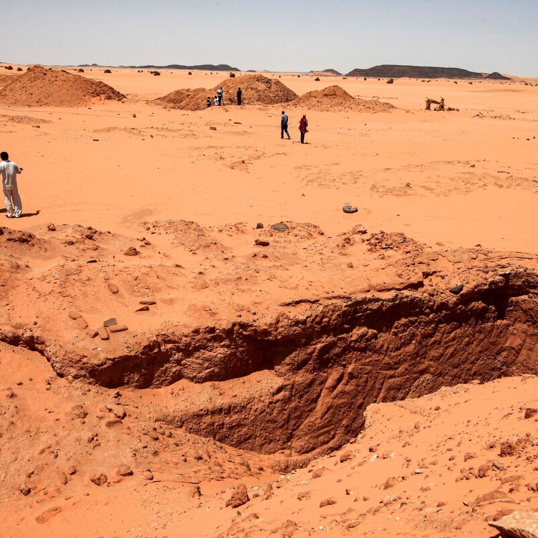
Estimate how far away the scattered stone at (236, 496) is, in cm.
439.5
